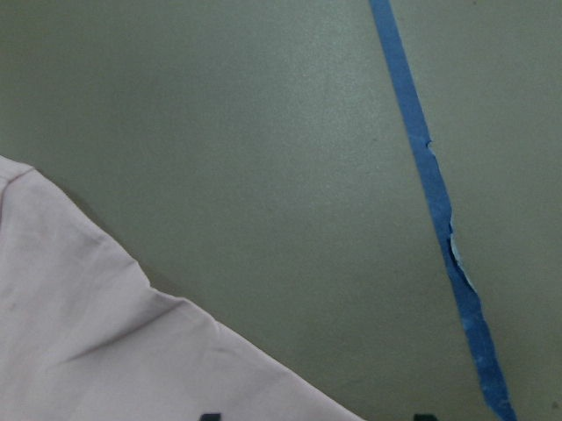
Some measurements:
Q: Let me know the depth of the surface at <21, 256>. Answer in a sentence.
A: In this image, the depth of the surface at <21, 256> is roughly 19.5 cm.
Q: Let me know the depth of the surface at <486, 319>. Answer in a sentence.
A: In this image, the depth of the surface at <486, 319> is roughly 17.3 cm.
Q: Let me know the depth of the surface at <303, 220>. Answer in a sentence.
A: In this image, the depth of the surface at <303, 220> is roughly 18.9 cm.
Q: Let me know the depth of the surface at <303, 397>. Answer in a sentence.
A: In this image, the depth of the surface at <303, 397> is roughly 17.2 cm.
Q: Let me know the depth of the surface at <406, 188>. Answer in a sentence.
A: In this image, the depth of the surface at <406, 188> is roughly 18.8 cm.
